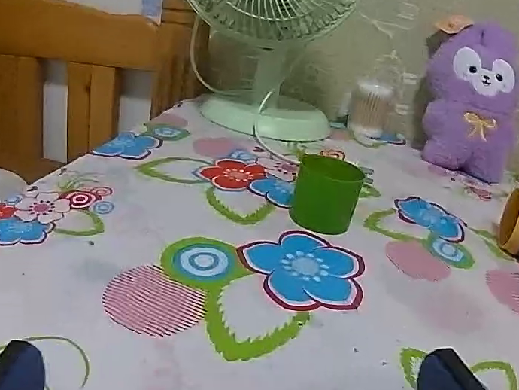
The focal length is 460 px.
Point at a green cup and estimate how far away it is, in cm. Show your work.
Position in the image: (326, 186)
Edge pixels: (294, 185), (355, 204)
Size in pixels = √((355 - 294)² + (204 - 185)²) = 64 px
True size ≈ 4.9 cm
Distance from the camera = focal length × true size / size in pixels = 460 × 4.9 / 64 = 35.2 cm
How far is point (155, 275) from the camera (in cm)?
26.9
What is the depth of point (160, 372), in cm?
20.2
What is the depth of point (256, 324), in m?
0.24
